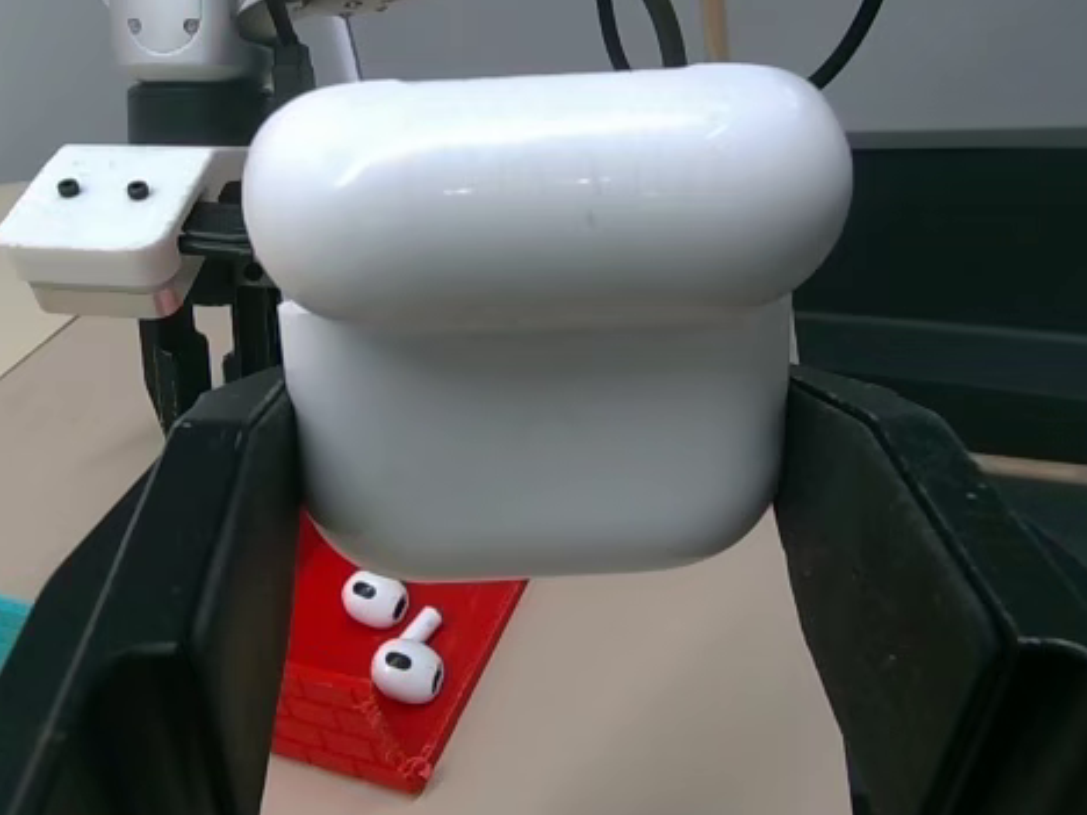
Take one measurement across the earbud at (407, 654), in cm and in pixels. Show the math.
True size ≈ 1.9 cm
Edge pixels: (407, 628), (407, 702)
Size in the image = 702 − 628 = 74 px
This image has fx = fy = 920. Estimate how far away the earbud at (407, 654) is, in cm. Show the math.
Distance from the camera = focal length × true size ÷ size in the image = 920 × 1.9 ÷ 74 = 23.6 cm
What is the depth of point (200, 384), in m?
0.295
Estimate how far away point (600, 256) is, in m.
0.073
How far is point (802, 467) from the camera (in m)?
0.090
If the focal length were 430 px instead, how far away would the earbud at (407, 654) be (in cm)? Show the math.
Distance from the camera = focal length × true size ÷ size in the image = 430 × 1.9 ÷ 74 = 11.0 cm
